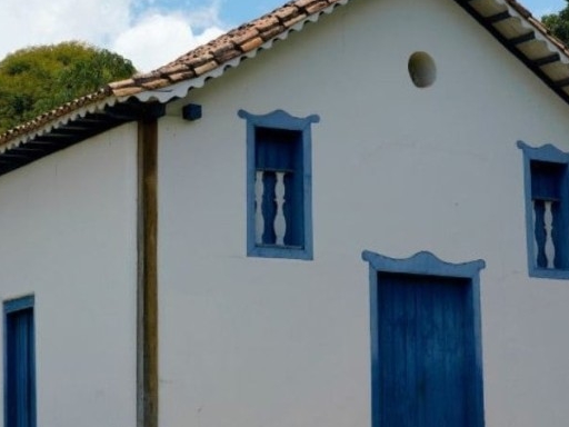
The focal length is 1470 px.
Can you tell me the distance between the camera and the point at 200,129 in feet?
45.1

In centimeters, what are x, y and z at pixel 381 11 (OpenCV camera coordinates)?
(100, -208, 1517)

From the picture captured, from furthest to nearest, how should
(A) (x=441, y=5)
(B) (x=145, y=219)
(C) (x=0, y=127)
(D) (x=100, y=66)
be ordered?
(C) (x=0, y=127) > (D) (x=100, y=66) > (A) (x=441, y=5) > (B) (x=145, y=219)

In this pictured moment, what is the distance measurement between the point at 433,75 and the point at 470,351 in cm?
290

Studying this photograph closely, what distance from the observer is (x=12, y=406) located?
614 inches

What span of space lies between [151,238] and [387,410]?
3151 mm

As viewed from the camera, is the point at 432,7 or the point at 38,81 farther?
the point at 38,81

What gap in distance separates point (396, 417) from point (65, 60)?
43.0 metres

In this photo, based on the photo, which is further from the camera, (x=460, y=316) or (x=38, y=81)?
(x=38, y=81)

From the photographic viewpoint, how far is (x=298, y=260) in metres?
14.1

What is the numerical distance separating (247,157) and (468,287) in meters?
2.92

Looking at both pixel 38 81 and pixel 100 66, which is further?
pixel 38 81

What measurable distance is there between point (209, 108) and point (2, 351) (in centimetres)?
394

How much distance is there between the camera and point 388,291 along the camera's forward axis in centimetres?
1483

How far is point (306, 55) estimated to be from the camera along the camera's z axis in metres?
14.5

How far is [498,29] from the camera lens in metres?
15.9

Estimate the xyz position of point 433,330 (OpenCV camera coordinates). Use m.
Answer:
(1.52, 1.20, 15.13)

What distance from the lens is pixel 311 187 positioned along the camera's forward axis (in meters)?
14.3

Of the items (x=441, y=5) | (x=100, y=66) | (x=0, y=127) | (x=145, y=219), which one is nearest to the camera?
(x=145, y=219)

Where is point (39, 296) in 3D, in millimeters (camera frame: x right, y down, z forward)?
(-2531, 857, 15049)

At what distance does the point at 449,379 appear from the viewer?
1520cm

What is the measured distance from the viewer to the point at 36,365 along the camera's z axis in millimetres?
15014

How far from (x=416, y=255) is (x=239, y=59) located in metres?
2.92
